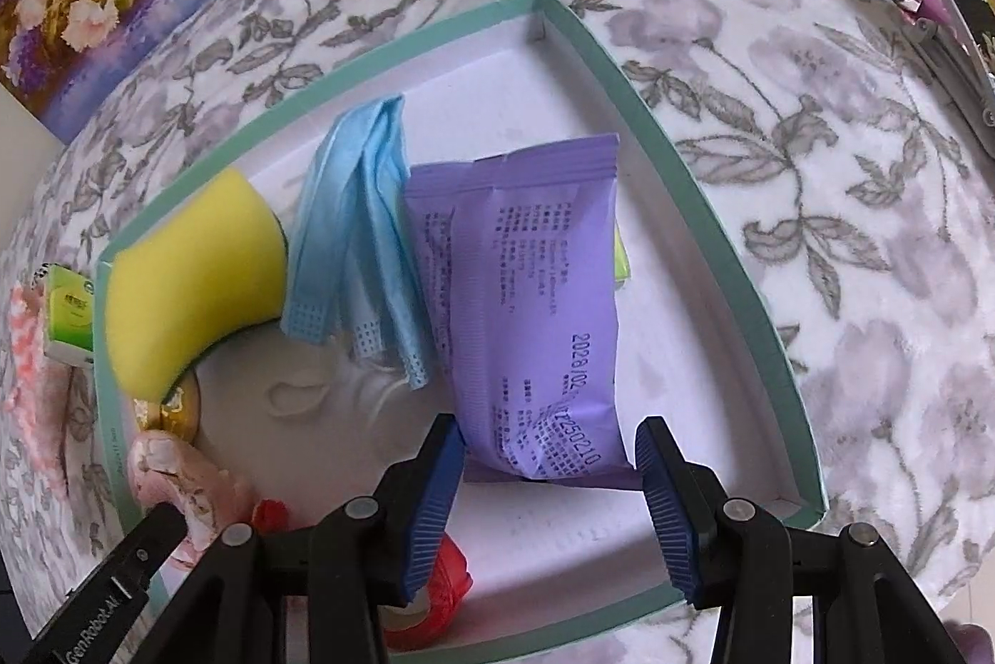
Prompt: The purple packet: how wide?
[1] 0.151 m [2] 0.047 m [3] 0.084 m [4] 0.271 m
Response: 2

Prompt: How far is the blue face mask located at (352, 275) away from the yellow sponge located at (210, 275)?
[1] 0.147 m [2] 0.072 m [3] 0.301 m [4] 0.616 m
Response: 2

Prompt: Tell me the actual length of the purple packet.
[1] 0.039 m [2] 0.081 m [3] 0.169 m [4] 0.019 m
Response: 2

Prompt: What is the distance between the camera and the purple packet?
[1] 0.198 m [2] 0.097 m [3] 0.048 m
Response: 2

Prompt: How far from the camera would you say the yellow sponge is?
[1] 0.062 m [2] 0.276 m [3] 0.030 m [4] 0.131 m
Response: 4

